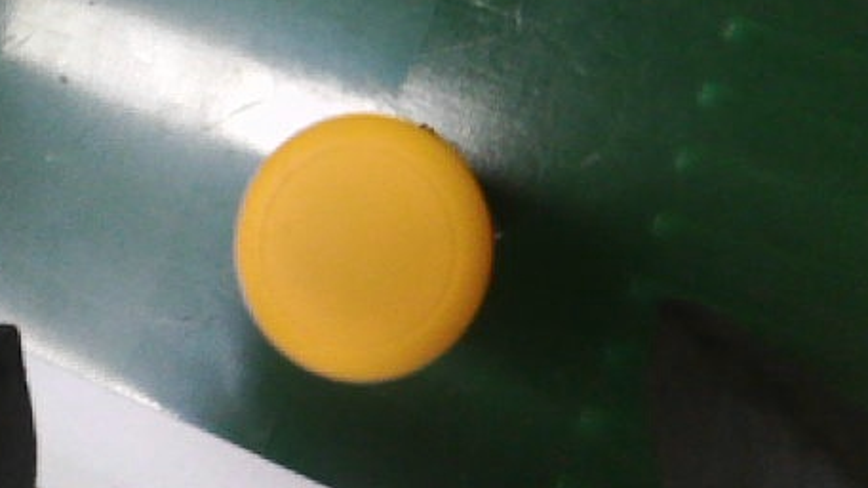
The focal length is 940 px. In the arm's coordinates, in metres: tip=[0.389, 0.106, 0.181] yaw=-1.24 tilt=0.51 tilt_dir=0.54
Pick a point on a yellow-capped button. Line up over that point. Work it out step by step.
Yellow-capped button: pixel (364, 229)
Spot straight below the gripper: (371, 367)
Offset right in the image ≈ 0.000 m
Offset up in the image ≈ 0.020 m
Image right, in the arm's axes = (cos(yaw), sin(yaw)) = (cos(-1.24), sin(-1.24)) = (0.325, -0.946)
Image up, in the arm's axes = (-sin(yaw), cos(yaw)) = (0.946, 0.325)
Move = offset right · image right + offset up · image up = 0.000 · (0.325, -0.946) + 0.020 · (0.946, 0.325) = (0.019, 0.007) m
Goal = tip + move = (0.389, 0.106) + (0.019, 0.007) = (0.408, 0.113) m
Distance to move = √(0.019² + 0.007²) = 0.02025 m
Lined up before the move (within 0.02 m)? 0.02025 ≥ 0.02, so no
